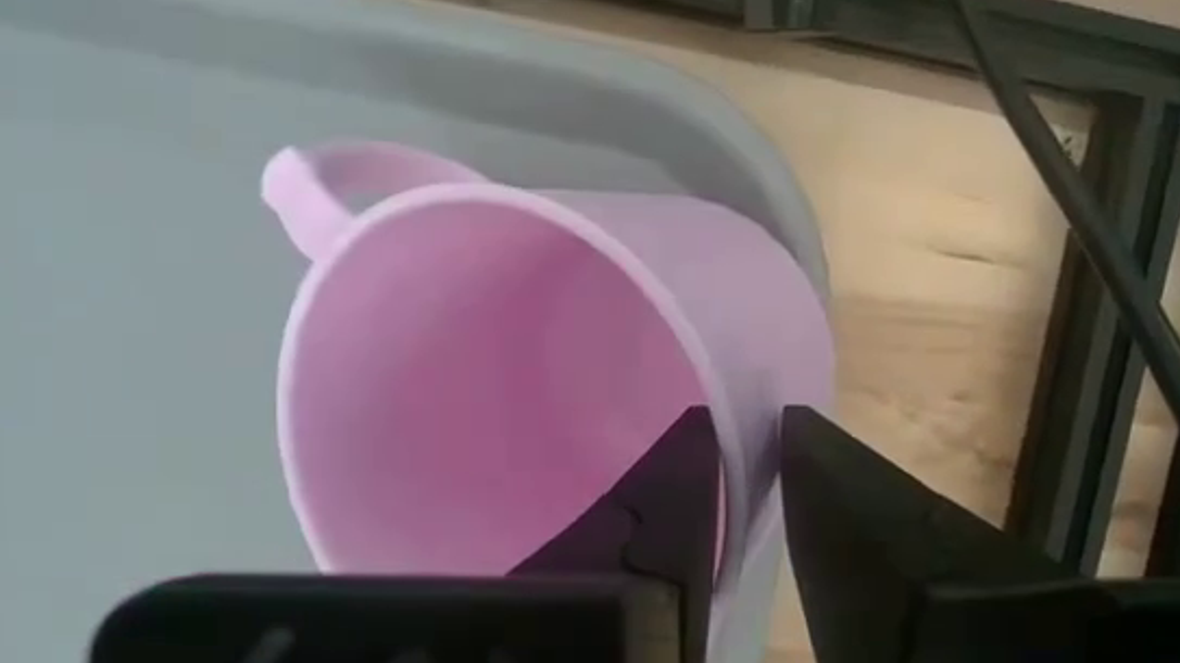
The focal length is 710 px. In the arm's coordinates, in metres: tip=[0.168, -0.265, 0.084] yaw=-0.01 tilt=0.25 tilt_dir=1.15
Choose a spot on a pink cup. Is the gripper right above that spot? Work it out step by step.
Pink cup: at (520, 320)
Going straight down, the gripper lands at: (751, 430)
Error right in the picture ≈ -0.041 m
Error up in the picture ≈ 0.010 m
Picture right, in the arm's axes = (cos(yaw), sin(yaw)) = (cos(-0.01), sin(-0.01)) = (1.000, -0.010)
Picture up, in the arm's axes = (-sin(yaw), cos(yaw)) = (0.010, 1.000)
Move = error right · picture right + error up · picture up = -0.041 · (1.000, -0.010) + 0.010 · (0.010, 1.000) = (-0.041, 0.010) m
Goal = tip + move = (0.168, -0.265) + (-0.041, 0.010) = (0.127, -0.255) m
Length of the move = √((-0.041)² + 0.010²) = 0.042 m
Lined up (within 0.02 m)? 0.042 ≥ 0.02, so no
